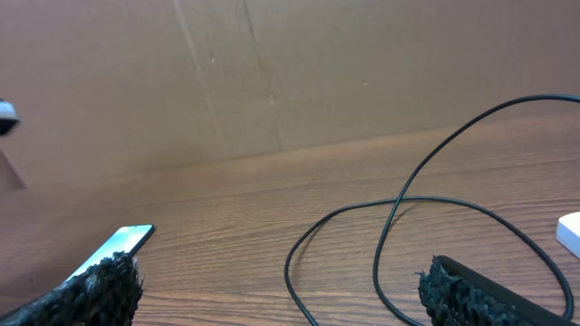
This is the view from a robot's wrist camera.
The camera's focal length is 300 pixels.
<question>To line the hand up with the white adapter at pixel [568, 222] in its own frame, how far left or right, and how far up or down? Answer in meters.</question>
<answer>Right: 0.265 meters; down: 0.095 meters.</answer>
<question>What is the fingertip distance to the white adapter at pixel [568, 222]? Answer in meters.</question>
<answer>Approximately 0.322 meters.</answer>
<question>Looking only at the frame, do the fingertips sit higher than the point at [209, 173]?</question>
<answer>No.</answer>
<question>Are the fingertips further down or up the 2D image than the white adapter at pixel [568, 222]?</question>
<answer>Down.</answer>
